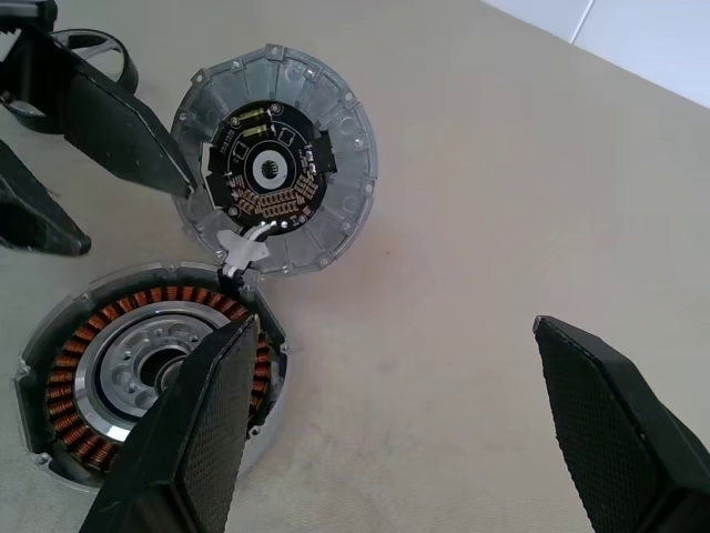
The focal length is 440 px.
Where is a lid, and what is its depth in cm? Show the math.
Position in the image: (272, 132)
Opposite edges: (267, 44), (282, 273)
Apparent span = √((282 - 267)² + (273 - 44)²) = 229 px
True span ≈ 8.2 cm
Distance from the camera = focal length · true span / apparent span = 440 · 8.2 / 229 = 15.8 cm
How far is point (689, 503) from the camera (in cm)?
6.0
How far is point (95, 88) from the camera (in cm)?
14.0
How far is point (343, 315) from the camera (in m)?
0.204
